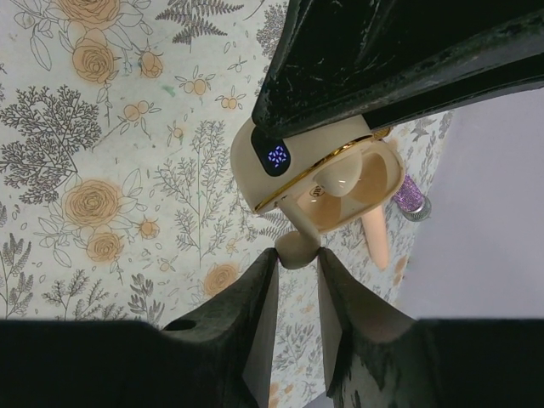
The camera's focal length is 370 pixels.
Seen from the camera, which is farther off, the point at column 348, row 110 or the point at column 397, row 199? point at column 397, row 199
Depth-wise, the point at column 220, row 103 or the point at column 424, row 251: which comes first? point at column 220, row 103
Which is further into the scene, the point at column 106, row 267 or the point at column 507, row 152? point at column 507, row 152
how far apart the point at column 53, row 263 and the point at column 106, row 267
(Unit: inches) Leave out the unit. 1.6
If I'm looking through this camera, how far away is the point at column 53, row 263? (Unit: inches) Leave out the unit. 11.7
